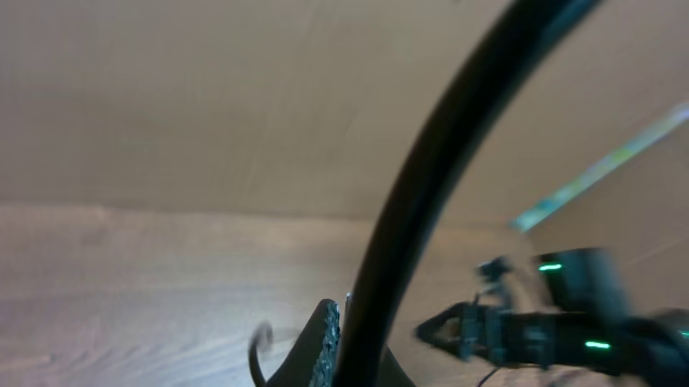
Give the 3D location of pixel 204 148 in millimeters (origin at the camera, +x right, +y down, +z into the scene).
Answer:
(-235, -75, 579)

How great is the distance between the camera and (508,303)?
0.454 m

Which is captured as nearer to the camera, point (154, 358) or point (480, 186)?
point (154, 358)

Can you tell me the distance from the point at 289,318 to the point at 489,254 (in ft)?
2.007

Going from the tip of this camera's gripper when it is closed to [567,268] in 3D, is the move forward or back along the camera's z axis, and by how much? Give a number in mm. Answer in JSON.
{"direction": "forward", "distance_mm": 289}

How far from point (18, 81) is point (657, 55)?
0.987m

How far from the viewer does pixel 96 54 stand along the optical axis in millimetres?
423

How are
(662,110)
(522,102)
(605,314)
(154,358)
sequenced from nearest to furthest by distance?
1. (605,314)
2. (154,358)
3. (522,102)
4. (662,110)

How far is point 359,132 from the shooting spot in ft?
2.068

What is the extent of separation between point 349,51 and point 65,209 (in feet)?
1.798

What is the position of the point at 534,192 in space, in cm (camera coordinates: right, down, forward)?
(52.1, -0.3, 96.1)

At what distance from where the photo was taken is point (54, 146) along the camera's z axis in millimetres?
512

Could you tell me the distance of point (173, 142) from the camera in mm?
555

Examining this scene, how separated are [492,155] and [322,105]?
41.7 cm

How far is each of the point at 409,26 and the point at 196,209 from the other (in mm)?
514

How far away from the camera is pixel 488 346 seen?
40.2 centimetres

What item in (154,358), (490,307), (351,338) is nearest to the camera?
(351,338)

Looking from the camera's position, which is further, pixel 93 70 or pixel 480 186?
pixel 480 186

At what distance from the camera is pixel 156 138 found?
54.0 cm

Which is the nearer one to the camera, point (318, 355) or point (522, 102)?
point (318, 355)

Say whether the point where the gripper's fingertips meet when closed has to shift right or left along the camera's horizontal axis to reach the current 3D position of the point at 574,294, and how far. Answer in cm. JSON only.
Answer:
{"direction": "right", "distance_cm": 25.0}

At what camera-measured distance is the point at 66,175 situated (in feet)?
1.834

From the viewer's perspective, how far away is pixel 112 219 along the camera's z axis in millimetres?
618

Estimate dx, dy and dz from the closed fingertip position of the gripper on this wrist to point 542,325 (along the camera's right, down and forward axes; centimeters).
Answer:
(22.4, 11.6, 29.9)

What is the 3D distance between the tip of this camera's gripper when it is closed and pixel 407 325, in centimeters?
69.1

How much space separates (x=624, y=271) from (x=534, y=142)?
427 mm

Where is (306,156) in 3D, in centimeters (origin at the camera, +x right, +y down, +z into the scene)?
(-7.3, -6.9, 64.7)
